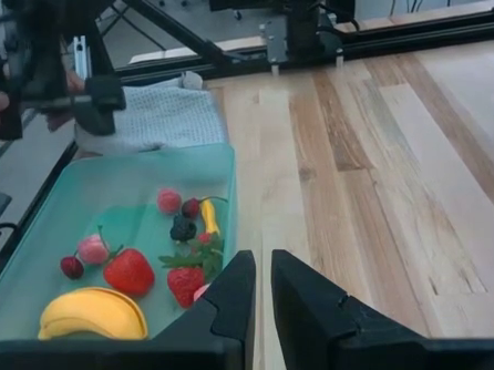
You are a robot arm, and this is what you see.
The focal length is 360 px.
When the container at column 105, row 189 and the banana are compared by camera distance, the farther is the container.
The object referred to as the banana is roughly 83 millimeters long.
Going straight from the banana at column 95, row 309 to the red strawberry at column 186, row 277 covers 94 millimeters.
